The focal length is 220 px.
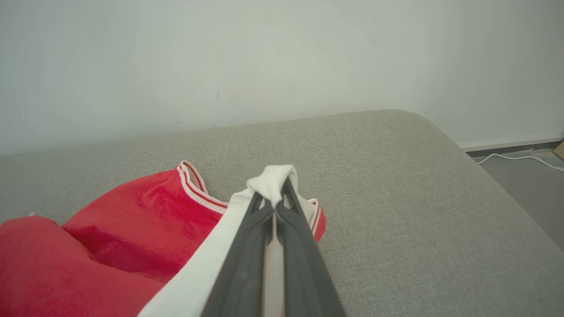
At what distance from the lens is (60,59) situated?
416mm

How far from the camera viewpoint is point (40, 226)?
177mm

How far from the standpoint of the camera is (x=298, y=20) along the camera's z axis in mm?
428

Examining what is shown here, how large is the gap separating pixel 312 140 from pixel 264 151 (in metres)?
0.085

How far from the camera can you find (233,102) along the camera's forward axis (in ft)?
1.748

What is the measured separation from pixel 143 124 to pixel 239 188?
40.5cm

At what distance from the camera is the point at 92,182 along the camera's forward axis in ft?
0.999

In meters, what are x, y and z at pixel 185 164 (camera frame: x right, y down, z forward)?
(-0.116, 0.009, 0.263)

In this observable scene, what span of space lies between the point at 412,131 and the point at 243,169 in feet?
1.027

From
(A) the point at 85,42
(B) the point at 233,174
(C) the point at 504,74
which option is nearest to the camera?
(B) the point at 233,174

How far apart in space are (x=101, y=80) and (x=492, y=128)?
1144 millimetres

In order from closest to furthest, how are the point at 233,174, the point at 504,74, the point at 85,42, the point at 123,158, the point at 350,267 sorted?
the point at 350,267
the point at 233,174
the point at 123,158
the point at 85,42
the point at 504,74

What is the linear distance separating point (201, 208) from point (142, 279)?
85mm

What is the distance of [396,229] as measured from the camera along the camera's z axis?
9.72 inches

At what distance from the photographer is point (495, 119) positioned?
0.689 m

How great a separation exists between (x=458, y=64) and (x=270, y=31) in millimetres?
483

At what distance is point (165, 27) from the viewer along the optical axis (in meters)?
0.406

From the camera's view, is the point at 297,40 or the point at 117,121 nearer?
the point at 297,40

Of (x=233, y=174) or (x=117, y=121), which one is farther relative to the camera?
(x=117, y=121)

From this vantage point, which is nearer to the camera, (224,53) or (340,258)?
(340,258)

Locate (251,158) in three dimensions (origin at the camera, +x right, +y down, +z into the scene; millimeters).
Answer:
(-45, 3, 333)

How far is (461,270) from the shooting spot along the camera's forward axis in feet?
0.710

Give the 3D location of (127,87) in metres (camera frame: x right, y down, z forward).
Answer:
(-0.342, -0.154, 0.473)
